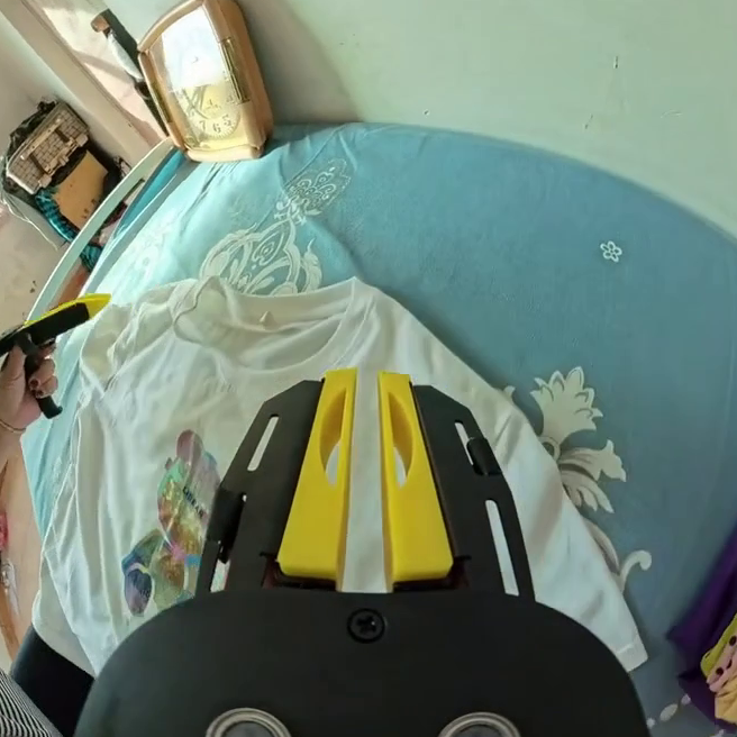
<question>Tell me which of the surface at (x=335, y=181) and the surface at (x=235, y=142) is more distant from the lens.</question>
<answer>The surface at (x=235, y=142)</answer>
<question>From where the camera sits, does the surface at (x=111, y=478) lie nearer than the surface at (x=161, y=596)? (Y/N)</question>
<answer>N</answer>
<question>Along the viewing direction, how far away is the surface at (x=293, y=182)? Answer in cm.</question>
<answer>43.7 cm</answer>
